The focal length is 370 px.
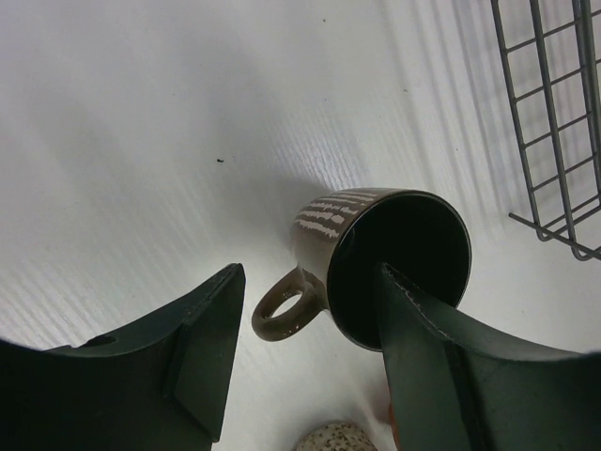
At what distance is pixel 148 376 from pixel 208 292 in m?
0.05

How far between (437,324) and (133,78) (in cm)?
17.4

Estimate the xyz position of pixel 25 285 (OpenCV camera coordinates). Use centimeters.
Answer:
(-13.8, 2.9, 17.9)

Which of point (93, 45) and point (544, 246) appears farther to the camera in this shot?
point (544, 246)

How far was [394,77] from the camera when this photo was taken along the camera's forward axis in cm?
22.1

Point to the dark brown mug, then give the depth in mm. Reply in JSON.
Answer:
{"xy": [394, 255], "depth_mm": 197}

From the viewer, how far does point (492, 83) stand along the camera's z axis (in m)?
0.24

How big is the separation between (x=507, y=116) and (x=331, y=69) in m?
0.14

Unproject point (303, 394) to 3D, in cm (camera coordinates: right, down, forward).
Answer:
(-0.1, 11.1, 24.2)

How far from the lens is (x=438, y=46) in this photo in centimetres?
22.6

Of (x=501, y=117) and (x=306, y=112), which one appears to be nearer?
(x=306, y=112)

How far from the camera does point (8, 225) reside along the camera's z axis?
0.17m

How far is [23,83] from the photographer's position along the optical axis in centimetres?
16.3

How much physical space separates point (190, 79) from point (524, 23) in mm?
220

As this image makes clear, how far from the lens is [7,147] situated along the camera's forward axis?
166mm

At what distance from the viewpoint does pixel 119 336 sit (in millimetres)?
77

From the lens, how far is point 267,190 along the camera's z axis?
0.21m

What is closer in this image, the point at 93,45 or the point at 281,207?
the point at 93,45
